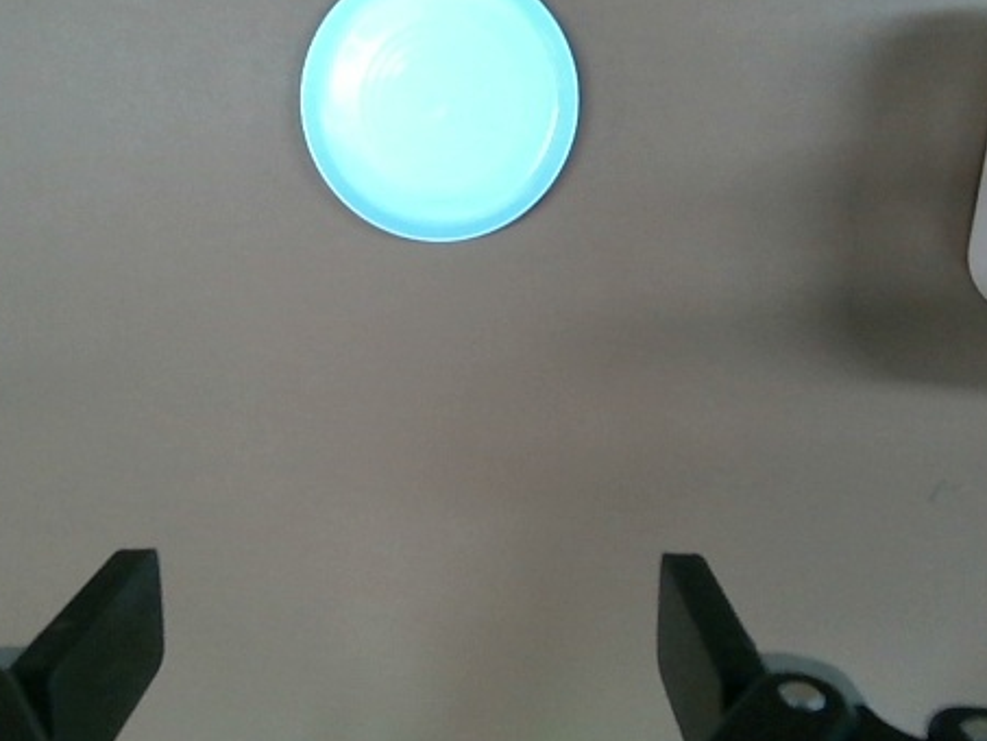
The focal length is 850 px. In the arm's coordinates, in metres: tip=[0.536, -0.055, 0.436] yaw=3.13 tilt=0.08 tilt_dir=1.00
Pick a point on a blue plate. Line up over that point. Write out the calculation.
Blue plate: at (439, 99)
Where the gripper would land: (475, 271)
Gap right in the picture ≈ -0.021 m
Gap up in the picture ≈ 0.119 m
Picture right, in the arm's axes = (cos(yaw), sin(yaw)) = (cos(3.13), sin(3.13)) = (-1.000, 0.012)
Picture up, in the arm's axes = (-sin(yaw), cos(yaw)) = (-0.012, -1.000)
Move = gap right × picture right + gap up × picture up = -0.021 × (-1.000, 0.012) + 0.119 × (-0.012, -1.000) = (0.020, -0.119) m
Goal = tip + move = (0.536, -0.055) + (0.020, -0.119) = (0.556, -0.174) m
Distance to move = √(0.020² + (-0.119)²) = 0.121 m
Already lined up (within 0.02 m)? 0.121 ≥ 0.02, so no
